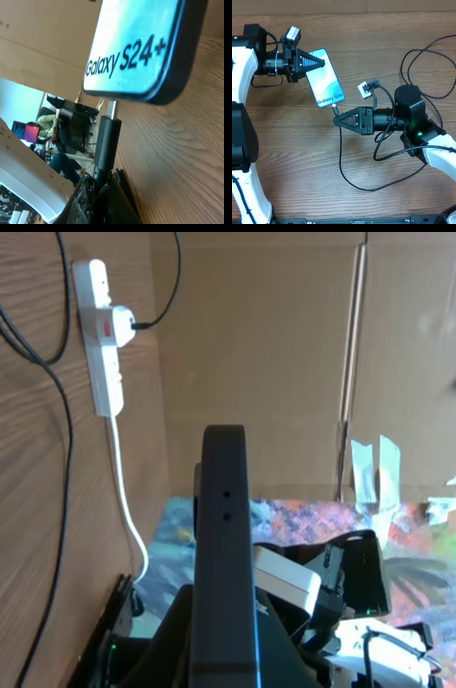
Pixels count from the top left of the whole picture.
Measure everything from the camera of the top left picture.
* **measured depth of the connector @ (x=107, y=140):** 89 mm.
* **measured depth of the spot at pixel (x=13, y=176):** 282 mm.
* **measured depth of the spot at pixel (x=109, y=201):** 67 mm.
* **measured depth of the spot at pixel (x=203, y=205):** 287 mm.
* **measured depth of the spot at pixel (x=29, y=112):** 3369 mm.
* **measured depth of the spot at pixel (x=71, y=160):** 2245 mm.
